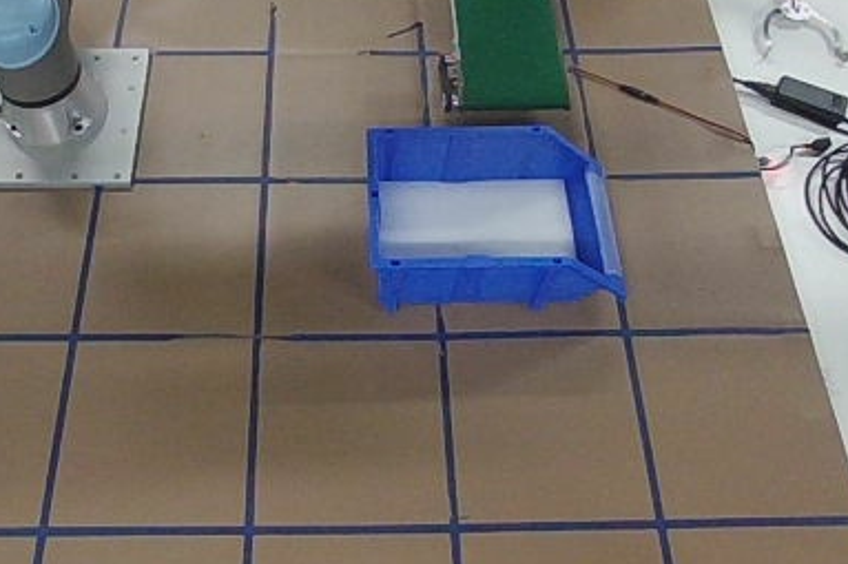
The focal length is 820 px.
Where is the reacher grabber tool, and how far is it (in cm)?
(793, 7), 142.7 cm
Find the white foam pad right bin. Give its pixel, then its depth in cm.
(415, 217), 111.3 cm
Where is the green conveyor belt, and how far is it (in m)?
(508, 47), 1.211 m
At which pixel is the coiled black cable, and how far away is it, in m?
(833, 186), 1.250 m
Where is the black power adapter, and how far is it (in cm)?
(798, 96), 132.9 cm
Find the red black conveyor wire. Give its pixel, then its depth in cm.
(632, 91), 125.6 cm
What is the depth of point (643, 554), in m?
0.928
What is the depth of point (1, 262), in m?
1.118
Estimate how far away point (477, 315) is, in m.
1.075
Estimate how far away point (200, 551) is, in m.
0.934
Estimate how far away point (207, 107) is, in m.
1.250
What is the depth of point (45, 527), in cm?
94.8
